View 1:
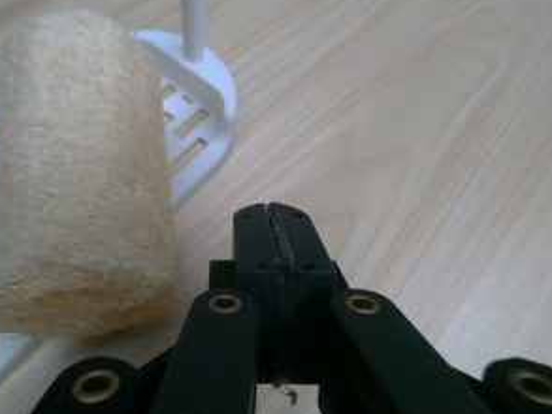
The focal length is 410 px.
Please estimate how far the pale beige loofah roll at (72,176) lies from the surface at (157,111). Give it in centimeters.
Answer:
4.0 cm
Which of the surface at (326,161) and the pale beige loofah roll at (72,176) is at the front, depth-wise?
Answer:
the pale beige loofah roll at (72,176)
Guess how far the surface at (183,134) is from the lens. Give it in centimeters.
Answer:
15.3 cm
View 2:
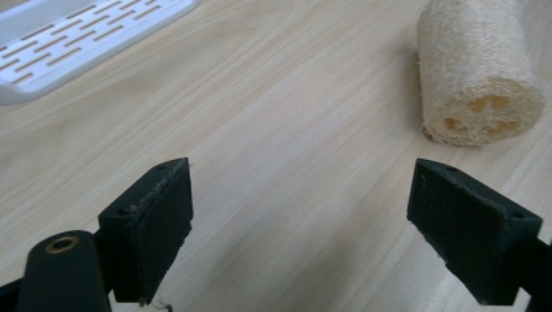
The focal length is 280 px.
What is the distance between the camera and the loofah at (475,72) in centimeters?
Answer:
11.9 cm
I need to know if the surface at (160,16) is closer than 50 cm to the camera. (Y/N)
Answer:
Y
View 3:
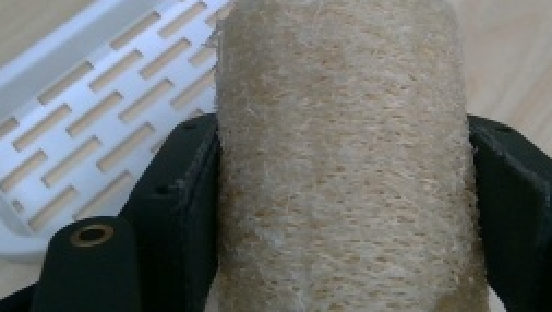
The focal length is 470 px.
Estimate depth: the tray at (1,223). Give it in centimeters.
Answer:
14.1 cm
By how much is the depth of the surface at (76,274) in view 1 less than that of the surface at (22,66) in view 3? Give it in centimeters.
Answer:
7.6 cm
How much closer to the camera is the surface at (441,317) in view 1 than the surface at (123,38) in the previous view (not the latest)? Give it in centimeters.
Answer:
4.4 cm
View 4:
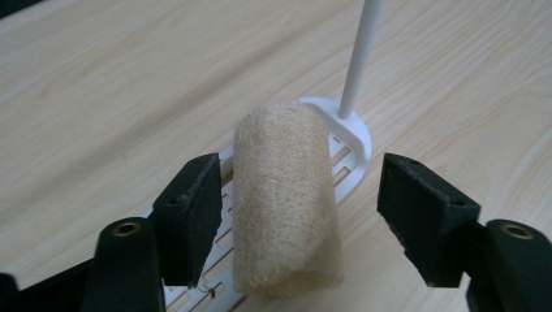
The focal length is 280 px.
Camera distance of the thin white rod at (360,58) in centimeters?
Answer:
12.9 cm
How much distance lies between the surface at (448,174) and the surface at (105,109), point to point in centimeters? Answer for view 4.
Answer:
23.1 cm
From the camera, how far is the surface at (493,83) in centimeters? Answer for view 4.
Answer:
19.8 cm
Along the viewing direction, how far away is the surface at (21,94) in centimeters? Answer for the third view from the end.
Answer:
15.9 cm
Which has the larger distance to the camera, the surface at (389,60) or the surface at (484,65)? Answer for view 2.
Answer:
the surface at (389,60)
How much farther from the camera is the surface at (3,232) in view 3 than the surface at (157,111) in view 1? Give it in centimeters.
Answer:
2.1 cm
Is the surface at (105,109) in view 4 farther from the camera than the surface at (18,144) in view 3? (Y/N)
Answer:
Y
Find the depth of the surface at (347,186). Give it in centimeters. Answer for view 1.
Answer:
15.9 cm
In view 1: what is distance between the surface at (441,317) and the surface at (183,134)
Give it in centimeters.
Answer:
11.2 cm
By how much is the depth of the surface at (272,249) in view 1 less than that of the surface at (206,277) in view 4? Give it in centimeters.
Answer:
5.8 cm
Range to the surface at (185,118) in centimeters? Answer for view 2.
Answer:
15.9 cm
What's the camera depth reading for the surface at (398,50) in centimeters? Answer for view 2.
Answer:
19.1 cm
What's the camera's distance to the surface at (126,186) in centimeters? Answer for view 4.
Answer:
17.1 cm
